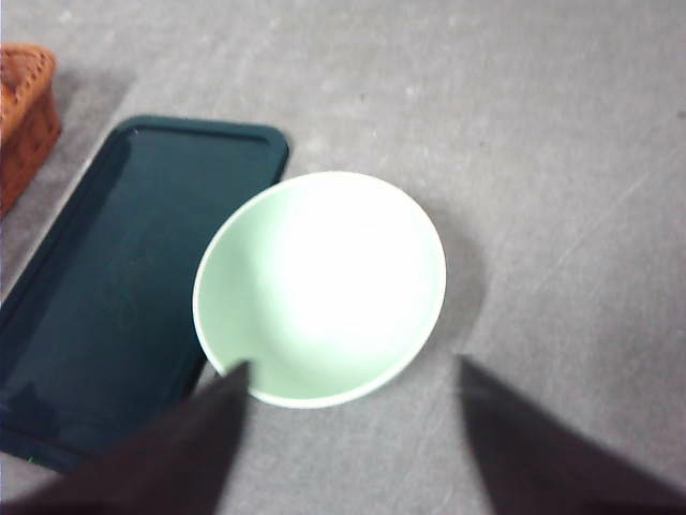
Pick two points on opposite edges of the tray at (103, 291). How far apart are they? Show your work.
Actual size ≈ 26.4 cm
Edges: (48, 467), (191, 120)
Apparent size = √((191 − 48)² + (467 − 120)²) = 375 px
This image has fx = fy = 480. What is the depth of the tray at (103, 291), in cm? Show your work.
Depth = focal length × actual size / apparent size = 480 × 26.4 / 375 = 33.8 cm
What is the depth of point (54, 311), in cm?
33.7
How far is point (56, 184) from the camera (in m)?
0.403
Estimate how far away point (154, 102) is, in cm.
43.2
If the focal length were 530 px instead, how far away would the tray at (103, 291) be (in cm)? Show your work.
Depth = focal length × actual size / apparent size = 530 × 26.4 / 375 = 37.3 cm
